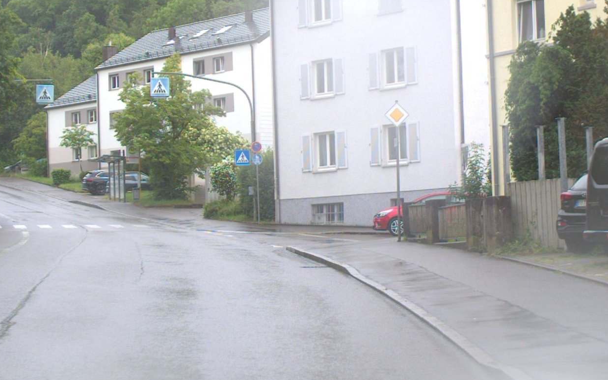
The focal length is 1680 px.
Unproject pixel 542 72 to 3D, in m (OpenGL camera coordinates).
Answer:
(4.82, 2.36, -34.15)

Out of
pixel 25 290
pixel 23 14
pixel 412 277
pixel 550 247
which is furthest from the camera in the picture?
pixel 23 14

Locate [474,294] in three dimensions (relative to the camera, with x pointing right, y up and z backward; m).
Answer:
(2.09, -1.27, -20.68)

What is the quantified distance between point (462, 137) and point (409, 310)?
3981 cm

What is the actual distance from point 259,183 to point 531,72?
3479cm

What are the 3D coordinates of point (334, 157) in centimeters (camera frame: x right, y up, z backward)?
(117, 124, -6403)

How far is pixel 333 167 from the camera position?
63.8 m

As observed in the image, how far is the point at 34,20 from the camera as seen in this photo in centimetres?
6840

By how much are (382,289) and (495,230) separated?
8.14 metres

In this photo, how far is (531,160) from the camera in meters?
34.6

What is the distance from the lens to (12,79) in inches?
2755

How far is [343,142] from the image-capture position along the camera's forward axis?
209 ft

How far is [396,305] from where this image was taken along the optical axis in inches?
787

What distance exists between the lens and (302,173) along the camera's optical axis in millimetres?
65007

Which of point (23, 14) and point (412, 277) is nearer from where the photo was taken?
point (412, 277)

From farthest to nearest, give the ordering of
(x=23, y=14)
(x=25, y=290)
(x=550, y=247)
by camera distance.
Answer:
(x=23, y=14) > (x=550, y=247) > (x=25, y=290)

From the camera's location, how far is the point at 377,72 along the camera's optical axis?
61966 millimetres

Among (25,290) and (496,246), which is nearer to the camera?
(25,290)

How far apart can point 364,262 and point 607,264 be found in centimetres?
553

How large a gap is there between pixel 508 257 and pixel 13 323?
1207 cm

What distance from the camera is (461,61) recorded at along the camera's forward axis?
193 feet

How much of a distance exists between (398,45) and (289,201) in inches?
326
